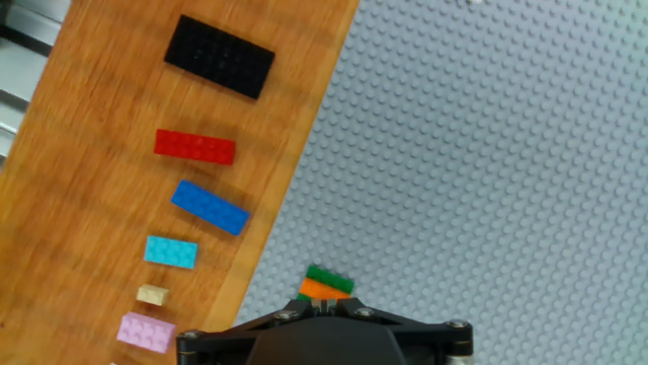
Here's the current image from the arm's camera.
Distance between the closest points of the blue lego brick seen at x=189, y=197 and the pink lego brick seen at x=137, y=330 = 7 centimeters
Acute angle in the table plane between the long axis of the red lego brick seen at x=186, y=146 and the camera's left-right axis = 9 deg
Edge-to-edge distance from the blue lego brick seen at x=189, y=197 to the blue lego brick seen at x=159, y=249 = 2 centimeters
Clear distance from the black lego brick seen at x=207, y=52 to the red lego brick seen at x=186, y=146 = 3 centimeters
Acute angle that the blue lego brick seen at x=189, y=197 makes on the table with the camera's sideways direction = 27 deg
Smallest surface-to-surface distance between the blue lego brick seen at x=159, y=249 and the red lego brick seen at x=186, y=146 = 5 centimeters
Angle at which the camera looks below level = 87 deg
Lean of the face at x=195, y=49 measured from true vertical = 88 deg
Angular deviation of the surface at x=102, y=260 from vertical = 90 deg
